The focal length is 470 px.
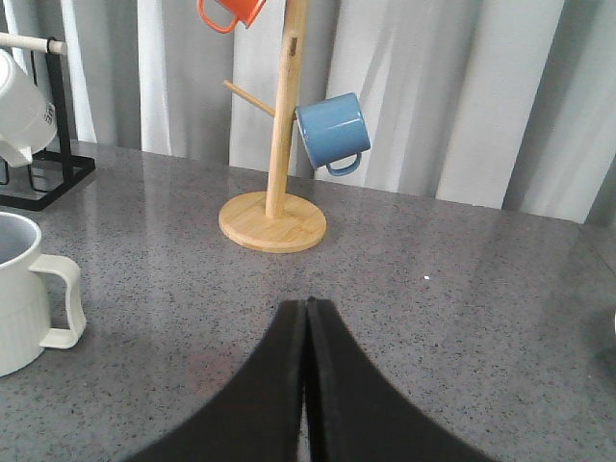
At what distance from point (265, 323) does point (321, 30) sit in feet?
1.329

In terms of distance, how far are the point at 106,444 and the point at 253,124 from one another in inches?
18.81

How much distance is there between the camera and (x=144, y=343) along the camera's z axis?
389 mm

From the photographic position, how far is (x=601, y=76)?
58.4 cm

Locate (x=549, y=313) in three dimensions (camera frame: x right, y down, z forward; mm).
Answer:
(245, 95, 491)

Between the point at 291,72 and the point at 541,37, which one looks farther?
the point at 541,37

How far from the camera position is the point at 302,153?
0.701 metres

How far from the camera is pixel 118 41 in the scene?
0.679 m

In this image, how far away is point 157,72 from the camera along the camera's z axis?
0.660 m

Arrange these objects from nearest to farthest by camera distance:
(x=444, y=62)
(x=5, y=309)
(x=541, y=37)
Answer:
1. (x=5, y=309)
2. (x=541, y=37)
3. (x=444, y=62)

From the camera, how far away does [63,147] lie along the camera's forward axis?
0.578 m

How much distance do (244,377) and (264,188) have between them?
0.588 meters

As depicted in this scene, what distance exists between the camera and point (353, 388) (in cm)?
7.6

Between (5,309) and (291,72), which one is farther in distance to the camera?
(291,72)

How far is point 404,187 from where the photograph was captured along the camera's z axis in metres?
0.704

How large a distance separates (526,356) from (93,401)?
0.362 m

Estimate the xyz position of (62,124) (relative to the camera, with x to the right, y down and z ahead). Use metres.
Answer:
(-0.297, -0.115, 0.565)

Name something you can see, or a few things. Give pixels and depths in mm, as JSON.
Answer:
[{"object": "cup", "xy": [19, 290], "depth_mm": 321}]
